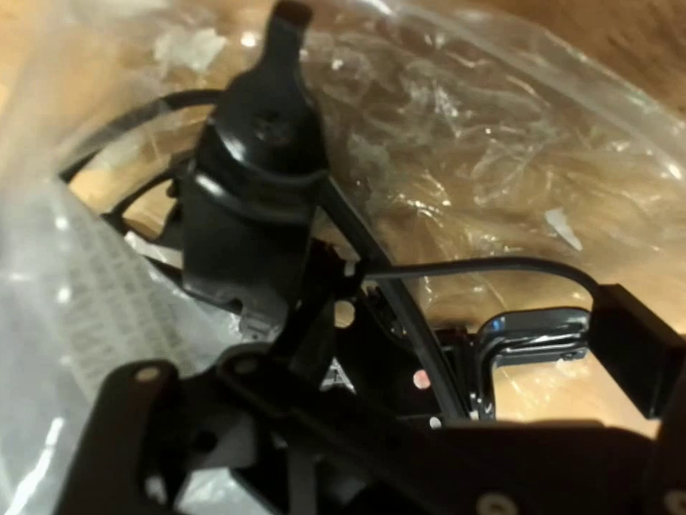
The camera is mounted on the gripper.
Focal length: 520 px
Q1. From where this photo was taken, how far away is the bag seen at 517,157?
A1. 14.7 cm.

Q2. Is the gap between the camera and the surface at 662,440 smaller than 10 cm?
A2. Yes.

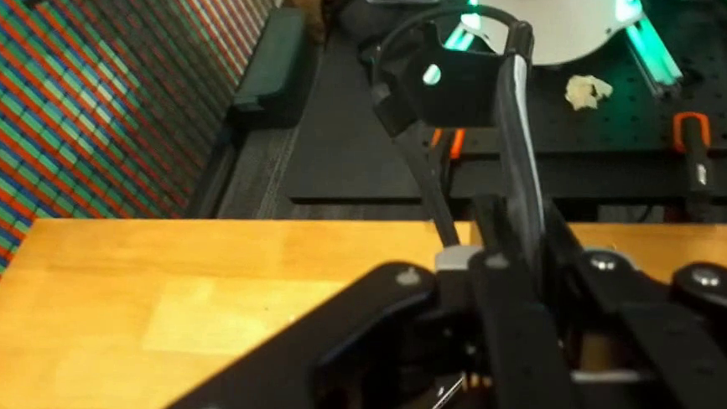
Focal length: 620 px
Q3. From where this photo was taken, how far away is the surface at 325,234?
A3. 62.6 cm.

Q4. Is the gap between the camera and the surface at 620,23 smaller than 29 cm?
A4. No.

